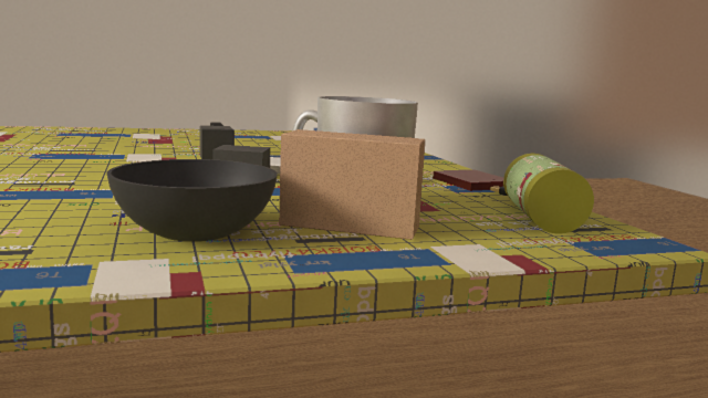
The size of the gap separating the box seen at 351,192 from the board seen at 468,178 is 20.2 cm.
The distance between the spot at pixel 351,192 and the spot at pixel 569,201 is 19.8 cm.
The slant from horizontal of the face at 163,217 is 60°.
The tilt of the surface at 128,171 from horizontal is 80°.
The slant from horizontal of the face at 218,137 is 90°.
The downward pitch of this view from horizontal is 12°.
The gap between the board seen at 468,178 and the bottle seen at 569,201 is 4.3 cm.
